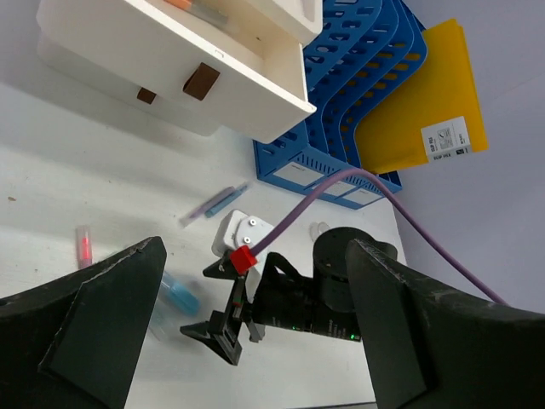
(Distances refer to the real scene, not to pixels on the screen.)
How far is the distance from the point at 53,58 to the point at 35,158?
0.138 m

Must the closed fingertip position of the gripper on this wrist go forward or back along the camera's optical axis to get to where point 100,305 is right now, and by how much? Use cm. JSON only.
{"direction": "back", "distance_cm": 5.4}

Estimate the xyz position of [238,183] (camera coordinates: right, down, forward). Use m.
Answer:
(-0.048, -0.042, 0.579)

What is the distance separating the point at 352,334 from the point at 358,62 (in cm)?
43.4

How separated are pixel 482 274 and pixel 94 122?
0.884 meters

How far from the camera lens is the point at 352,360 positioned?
1.963 ft

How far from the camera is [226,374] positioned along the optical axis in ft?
1.411

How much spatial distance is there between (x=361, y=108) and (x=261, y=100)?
0.357 m

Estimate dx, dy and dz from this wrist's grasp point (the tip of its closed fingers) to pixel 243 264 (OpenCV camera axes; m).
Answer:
(-0.013, 0.031, 0.131)

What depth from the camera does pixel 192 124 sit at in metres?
0.538

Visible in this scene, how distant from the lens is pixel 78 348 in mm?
85

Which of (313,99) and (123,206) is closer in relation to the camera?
(123,206)

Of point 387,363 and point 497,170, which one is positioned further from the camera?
point 497,170

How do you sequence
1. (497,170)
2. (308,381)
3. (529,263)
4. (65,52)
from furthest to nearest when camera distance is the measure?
(497,170) → (529,263) → (308,381) → (65,52)

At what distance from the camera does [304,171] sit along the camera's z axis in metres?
0.606

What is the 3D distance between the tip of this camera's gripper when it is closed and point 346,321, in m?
0.206

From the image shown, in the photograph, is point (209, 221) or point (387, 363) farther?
point (209, 221)

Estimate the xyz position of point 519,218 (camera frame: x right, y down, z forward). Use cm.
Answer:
(60.0, 2.6, 78.1)

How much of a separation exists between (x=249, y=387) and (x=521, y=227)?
72.9cm

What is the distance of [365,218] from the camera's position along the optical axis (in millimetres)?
831

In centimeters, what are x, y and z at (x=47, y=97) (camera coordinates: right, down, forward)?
(-27.2, -13.7, 41.1)

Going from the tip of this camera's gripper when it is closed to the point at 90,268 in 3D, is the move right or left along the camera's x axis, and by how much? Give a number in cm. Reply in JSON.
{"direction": "left", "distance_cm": 5.0}

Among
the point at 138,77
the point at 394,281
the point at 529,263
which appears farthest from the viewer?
the point at 529,263

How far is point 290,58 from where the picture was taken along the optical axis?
42.0cm

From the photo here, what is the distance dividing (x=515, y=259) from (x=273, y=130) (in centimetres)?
71.0

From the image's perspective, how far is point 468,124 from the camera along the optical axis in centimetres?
55.9

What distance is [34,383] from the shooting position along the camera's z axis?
0.071 meters
